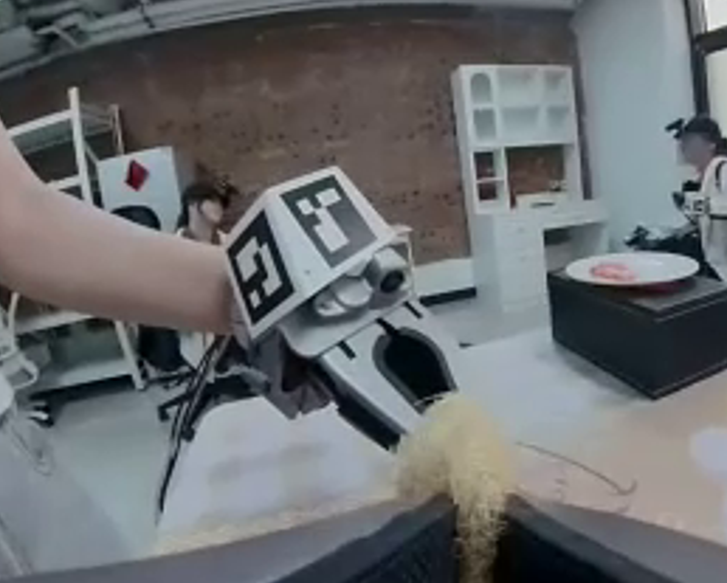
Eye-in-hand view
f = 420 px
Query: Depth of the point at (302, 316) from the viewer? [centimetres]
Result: Maybe 25 centimetres.
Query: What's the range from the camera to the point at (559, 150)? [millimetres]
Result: It's about 3240 millimetres away.
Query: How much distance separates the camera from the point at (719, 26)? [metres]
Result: It's about 1.91 metres away.
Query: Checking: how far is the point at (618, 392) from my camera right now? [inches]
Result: Looks like 15 inches.
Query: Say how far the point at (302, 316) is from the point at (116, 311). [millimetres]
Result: Roughly 189 millimetres.
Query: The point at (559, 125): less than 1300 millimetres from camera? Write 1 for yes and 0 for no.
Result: 0
